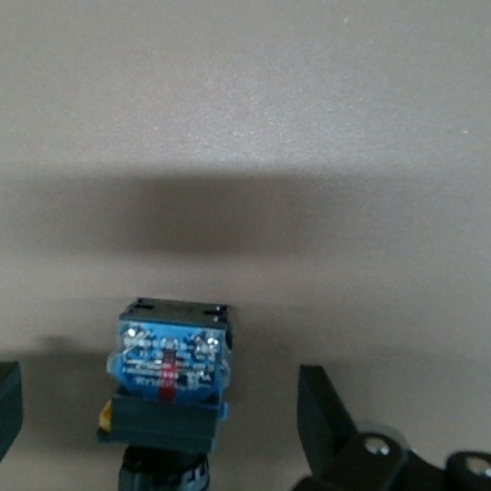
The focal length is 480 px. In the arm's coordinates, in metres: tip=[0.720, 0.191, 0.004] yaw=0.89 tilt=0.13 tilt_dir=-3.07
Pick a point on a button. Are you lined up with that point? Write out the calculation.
Button: at (167, 370)
Spot straight below the gripper: (164, 378)
Offset right in the picture ≈ 0.004 m
Offset up in the picture ≈ 0.010 m
Picture right, in the arm's axes = (cos(yaw), sin(yaw)) = (cos(0.89), sin(0.89)) = (0.629, 0.777)
Picture up, in the arm's axes = (-sin(yaw), cos(yaw)) = (-0.777, 0.629)
Move = offset right × picture right + offset up × picture up = 0.004 × (0.629, 0.777) + 0.010 × (-0.777, 0.629) = (-0.005, 0.009) m
New position = tip + move = (0.720, 0.191) + (-0.005, 0.009) = (0.715, 0.200) m
Distance to move = √((-0.005)² + 0.009²) = 0.010 m
Lined up (within 0.02 m)? 0.010 < 0.02, so yes
